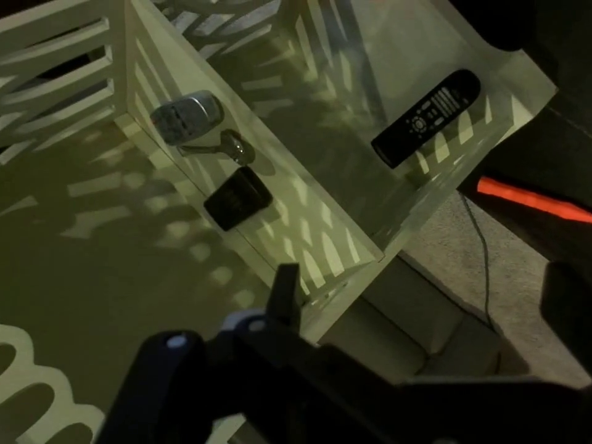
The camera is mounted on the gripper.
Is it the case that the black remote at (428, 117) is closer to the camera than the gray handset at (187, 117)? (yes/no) No
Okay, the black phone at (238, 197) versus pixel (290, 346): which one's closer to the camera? Pixel (290, 346)
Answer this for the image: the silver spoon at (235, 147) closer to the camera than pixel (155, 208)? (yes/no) Yes
